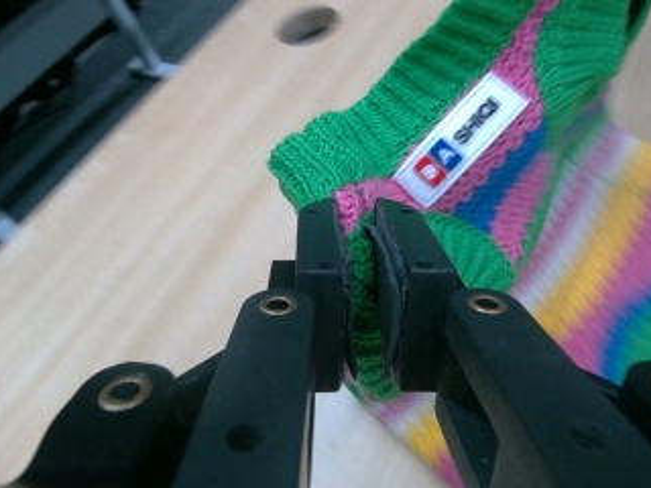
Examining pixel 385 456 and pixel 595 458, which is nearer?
pixel 595 458

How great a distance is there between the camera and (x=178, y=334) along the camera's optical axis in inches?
8.41

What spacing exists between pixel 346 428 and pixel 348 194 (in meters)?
0.10

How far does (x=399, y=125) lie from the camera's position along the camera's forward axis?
0.12 m

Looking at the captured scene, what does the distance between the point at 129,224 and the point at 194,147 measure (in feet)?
0.22

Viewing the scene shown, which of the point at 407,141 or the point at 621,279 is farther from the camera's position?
the point at 621,279

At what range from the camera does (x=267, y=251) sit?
0.746 feet

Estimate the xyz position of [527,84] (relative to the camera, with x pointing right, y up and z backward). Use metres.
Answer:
(0.060, 0.048, -0.131)

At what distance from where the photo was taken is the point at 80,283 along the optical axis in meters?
0.25

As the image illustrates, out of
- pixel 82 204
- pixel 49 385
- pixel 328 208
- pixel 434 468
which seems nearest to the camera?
pixel 328 208

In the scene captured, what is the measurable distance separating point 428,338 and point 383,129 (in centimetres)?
6.5

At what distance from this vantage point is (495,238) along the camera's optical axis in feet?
0.41

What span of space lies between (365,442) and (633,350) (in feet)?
0.33

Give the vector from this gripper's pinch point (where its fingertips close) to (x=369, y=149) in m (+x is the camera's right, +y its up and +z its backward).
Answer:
(0.002, 0.032, -0.007)

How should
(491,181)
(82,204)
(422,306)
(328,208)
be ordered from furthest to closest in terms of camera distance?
(82,204) → (491,181) → (328,208) → (422,306)

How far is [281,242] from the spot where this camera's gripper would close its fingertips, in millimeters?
121

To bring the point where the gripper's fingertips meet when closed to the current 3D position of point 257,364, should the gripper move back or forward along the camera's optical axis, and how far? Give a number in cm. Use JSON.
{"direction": "back", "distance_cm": 5.3}

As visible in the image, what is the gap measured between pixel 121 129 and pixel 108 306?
0.15m

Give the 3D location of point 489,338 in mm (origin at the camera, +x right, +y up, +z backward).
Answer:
(23, -13, -62)

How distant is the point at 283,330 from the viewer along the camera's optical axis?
2.58 inches

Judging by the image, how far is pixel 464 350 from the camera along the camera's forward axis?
65 mm

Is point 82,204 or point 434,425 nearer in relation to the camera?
point 434,425

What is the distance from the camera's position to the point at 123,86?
160.6 centimetres

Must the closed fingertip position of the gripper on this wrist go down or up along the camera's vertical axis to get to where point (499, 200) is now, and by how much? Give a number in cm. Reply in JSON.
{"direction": "up", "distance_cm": 1.9}

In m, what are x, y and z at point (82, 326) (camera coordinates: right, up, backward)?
(-0.129, -0.044, -0.232)

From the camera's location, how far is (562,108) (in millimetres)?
132

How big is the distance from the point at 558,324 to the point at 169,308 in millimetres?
177
